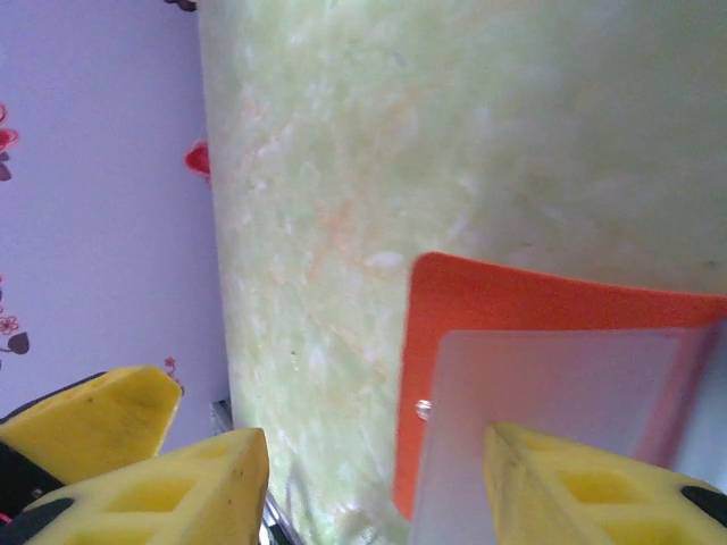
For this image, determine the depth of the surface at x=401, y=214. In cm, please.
19.7
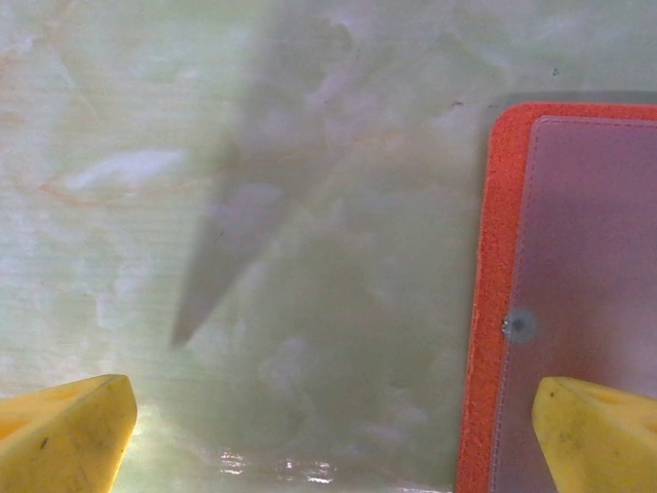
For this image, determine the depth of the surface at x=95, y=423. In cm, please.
7.9
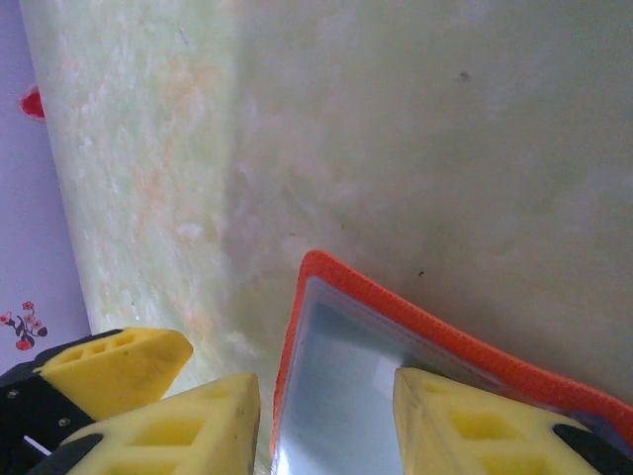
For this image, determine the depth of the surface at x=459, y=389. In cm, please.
7.7
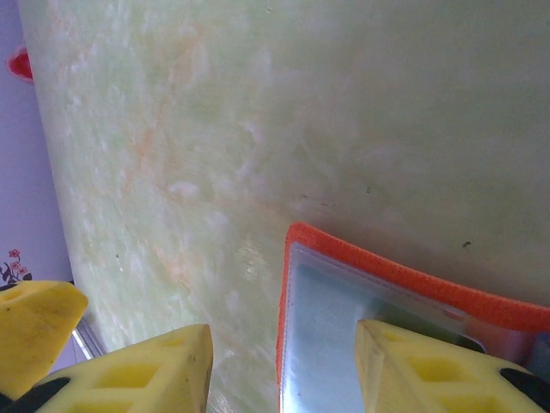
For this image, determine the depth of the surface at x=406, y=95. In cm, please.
8.2
